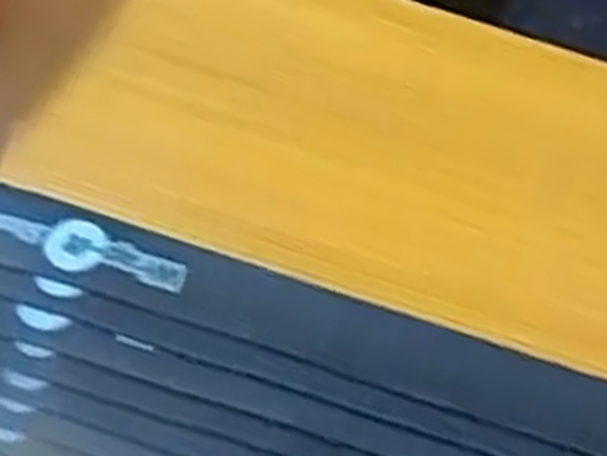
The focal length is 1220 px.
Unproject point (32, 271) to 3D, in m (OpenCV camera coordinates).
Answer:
(-0.057, 0.009, 0.261)

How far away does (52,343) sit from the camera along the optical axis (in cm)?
25.6

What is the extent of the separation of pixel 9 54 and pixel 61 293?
0.059 meters

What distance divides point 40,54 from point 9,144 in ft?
0.076

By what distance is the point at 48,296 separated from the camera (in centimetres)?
25.8

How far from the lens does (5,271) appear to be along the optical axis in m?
0.261

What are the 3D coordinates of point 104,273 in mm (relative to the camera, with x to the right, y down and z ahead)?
(-42, 9, 260)

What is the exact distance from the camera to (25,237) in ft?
0.866

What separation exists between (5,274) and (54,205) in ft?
0.060

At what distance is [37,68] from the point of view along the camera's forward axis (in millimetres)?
281

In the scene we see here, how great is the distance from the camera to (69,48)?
0.930 feet

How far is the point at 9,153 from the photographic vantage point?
274 millimetres

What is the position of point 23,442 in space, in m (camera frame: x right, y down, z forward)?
(-0.057, 0.044, 0.253)

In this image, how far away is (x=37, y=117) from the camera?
0.276 metres

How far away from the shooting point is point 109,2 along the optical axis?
0.287 m
